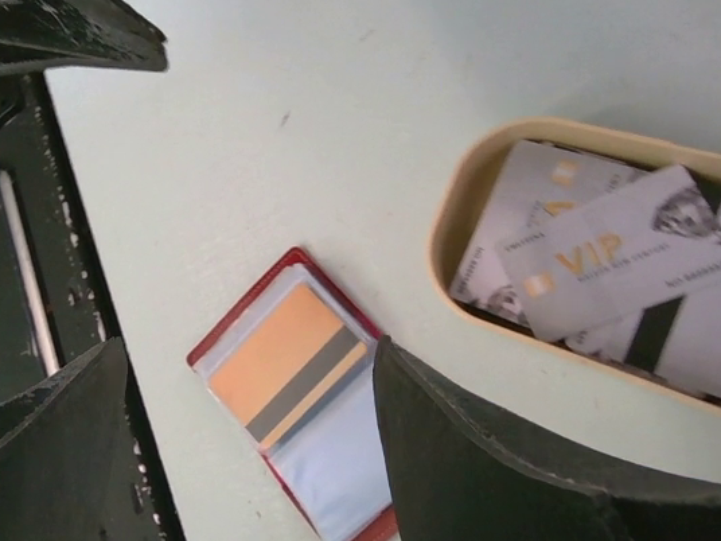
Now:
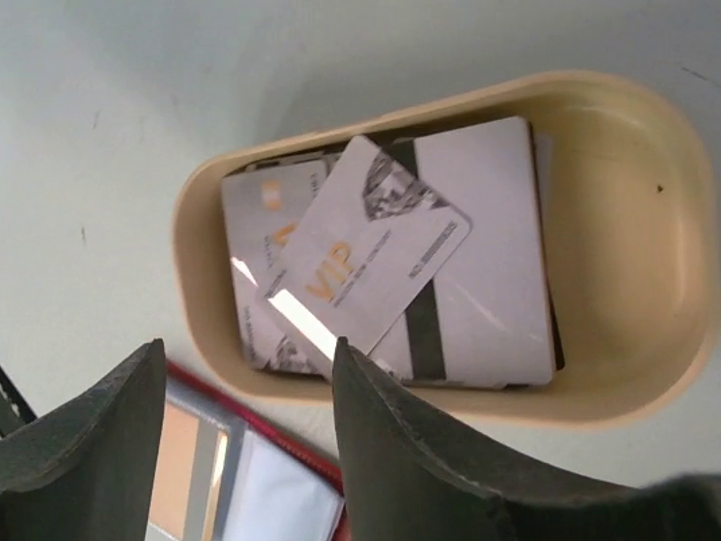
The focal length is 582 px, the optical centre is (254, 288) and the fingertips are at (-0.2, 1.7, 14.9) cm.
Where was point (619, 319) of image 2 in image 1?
out of view
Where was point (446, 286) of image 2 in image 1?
[695, 304]
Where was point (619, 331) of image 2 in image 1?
out of view
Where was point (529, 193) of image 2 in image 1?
out of view
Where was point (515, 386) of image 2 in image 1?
[711, 398]
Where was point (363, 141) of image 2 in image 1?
[682, 172]
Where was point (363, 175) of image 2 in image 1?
[667, 195]
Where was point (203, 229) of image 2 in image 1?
[476, 171]
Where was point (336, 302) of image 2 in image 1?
[582, 277]
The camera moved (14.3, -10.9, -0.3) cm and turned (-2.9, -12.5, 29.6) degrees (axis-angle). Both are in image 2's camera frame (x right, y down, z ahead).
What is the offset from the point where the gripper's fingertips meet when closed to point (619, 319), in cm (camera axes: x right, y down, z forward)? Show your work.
In image 1: out of view, so can't triangulate
Depth ≈ 18.4 cm
Right of the camera ≈ 11.7 cm
Down from the camera ≈ 1.0 cm
From the fingertips = (right, down, depth) − fingertips = (11.7, 1.0, 18.4) − (-0.2, 1.7, 14.9) = (11.9, -0.7, 3.5) cm
Would the fingertips close on that exact spot? no
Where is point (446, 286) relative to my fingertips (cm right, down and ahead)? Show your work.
In image 1: (695, 304)
Lens distortion: small
Corrected for the turn = (695, 304) rotated by (2.9, 12.5, -29.6) degrees = (865, -33)
Disparity in x = 865 − 446 = 419 px
Pixels from centre = 865 − 254 = 611 px
Depth = (focal length × move right − pixels from centre × move ahead) ÷ disparity = (582 × 14.3 − 611 × (-0.3)) ÷ 419 = (8322.6 − (-183.3)) ÷ 419 = 8505.9 ÷ 419 = 20.3 cm
Right of the camera = (x − centre x) × depth ÷ focal length = (446 − 254) × 20.3 ÷ 582 = 6.7 cm
Down from the camera = (y − centre y) × depth ÷ focal length = (286 − 288) × 20.3 ÷ 582 = -0.1 cm
From the fingertips = (right, down, depth) − fingertips = (6.7, -0.1, 20.3) − (-0.2, 1.7, 14.9) = (6.9, -1.8, 5.4) cm
Would the fingertips close on that exact spot? no
